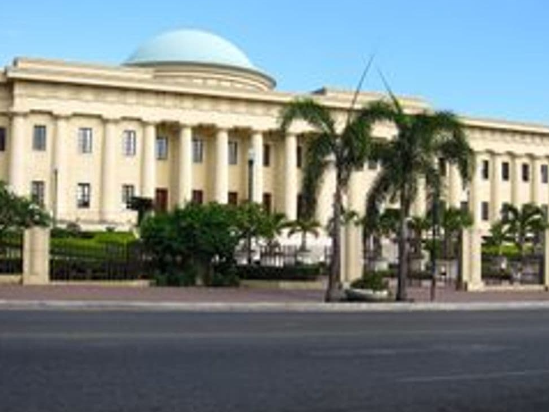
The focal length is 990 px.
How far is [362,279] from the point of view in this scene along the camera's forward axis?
29.7 metres

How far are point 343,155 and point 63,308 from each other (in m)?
10.5

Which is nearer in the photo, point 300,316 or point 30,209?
point 300,316

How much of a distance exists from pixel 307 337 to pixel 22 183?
209 ft

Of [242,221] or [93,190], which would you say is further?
[93,190]

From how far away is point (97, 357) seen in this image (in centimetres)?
1199

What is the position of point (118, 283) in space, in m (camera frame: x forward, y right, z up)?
(32.52, -5.08, -2.53)

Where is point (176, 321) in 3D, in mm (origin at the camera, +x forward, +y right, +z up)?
(19264, -1904, -2235)

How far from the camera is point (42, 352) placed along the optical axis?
12.4m

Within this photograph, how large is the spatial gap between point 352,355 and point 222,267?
22253 mm

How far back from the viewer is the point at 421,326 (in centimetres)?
1954

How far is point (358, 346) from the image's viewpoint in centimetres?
1449

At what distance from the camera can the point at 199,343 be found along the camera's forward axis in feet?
46.5

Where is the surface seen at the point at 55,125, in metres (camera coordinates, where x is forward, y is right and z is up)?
(76.92, -16.86, 6.24)

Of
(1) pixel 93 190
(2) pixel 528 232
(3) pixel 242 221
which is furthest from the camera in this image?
(1) pixel 93 190

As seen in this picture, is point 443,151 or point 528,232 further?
point 528,232

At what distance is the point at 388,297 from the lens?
2937 cm

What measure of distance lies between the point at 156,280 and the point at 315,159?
7269mm

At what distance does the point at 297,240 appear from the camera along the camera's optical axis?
5874 centimetres

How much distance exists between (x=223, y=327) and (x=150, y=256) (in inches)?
654

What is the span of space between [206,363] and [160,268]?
73.8 ft

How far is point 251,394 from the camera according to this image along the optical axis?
31.6 ft

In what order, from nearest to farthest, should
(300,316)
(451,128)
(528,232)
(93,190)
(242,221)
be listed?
(300,316)
(451,128)
(242,221)
(528,232)
(93,190)
